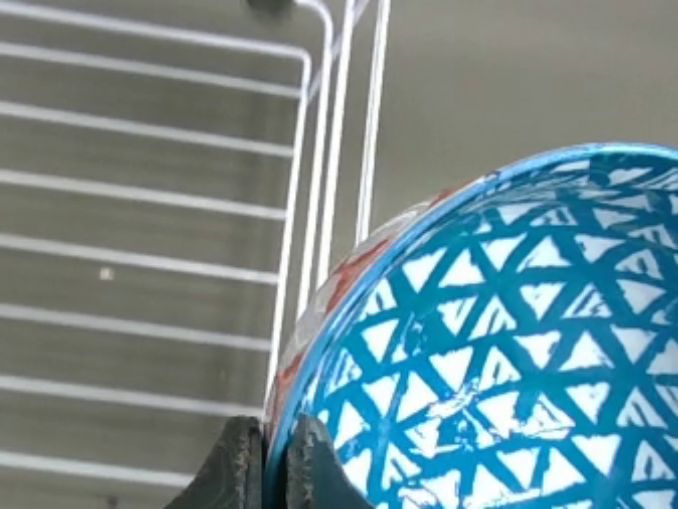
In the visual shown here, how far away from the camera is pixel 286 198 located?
14.54 inches

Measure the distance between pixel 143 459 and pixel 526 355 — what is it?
0.199 m

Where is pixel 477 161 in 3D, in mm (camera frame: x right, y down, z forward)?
(66, -44, 394)

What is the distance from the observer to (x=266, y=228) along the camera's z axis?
36.3 centimetres

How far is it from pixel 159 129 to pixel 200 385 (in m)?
0.122

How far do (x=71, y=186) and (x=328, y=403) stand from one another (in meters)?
0.236

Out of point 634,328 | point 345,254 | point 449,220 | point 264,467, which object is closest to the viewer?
point 264,467

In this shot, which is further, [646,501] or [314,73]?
[314,73]

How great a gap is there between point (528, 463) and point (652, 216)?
60 millimetres

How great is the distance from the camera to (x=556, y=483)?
17.8 centimetres

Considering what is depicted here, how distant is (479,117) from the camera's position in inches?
15.83

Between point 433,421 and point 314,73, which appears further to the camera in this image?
point 314,73

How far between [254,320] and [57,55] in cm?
15.7

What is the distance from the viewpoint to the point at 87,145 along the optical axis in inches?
14.17

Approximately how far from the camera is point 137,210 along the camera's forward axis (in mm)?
355

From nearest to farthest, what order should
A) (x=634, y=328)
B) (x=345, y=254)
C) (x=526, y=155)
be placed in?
(x=634, y=328) → (x=345, y=254) → (x=526, y=155)

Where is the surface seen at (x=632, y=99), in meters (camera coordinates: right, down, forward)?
(0.147, -0.077, 0.420)

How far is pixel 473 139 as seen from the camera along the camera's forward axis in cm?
39.8

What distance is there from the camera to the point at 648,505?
0.569 ft

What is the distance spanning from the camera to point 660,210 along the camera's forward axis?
15.9cm

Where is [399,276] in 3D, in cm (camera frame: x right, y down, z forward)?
(1.2, 0.5, 16.4)

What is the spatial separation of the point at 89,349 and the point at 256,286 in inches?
3.10

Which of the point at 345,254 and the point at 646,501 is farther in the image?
the point at 345,254
